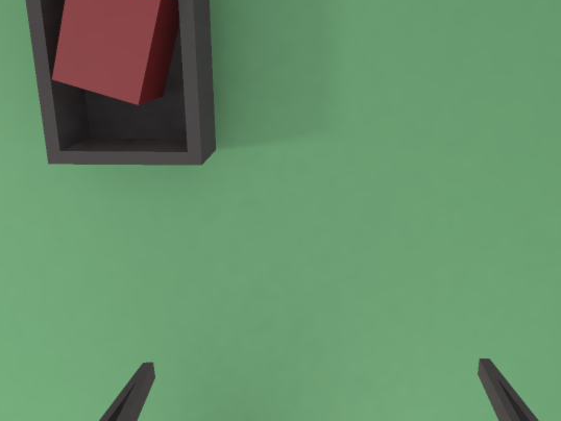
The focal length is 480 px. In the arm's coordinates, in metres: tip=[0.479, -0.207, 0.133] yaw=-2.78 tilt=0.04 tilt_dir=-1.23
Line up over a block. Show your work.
Block: pixel (116, 38)
Going straight down, the gripper lands at: (314, 195)
Offset right in the picture ≈ -0.088 m
Offset up in the picture ≈ 0.089 m
Picture right, in the arm's axes = (cos(yaw), sin(yaw)) = (cos(-2.78), sin(-2.78)) = (-0.935, -0.354)
Picture up, in the arm's axes = (-sin(yaw), cos(yaw)) = (0.354, -0.935)
Move = offset right * picture right + offset up * picture up = -0.088 * (-0.935, -0.354) + 0.089 * (0.354, -0.935) = (0.114, -0.052) m
Goal = tip + move = (0.479, -0.207) + (0.114, -0.052) = (0.593, -0.259) m
Length of the move = sqrt(0.114^2 + (-0.052)^2) = 0.125 m
Lined up before moving (within 0.02 m)? 0.125 >= 0.02, so no
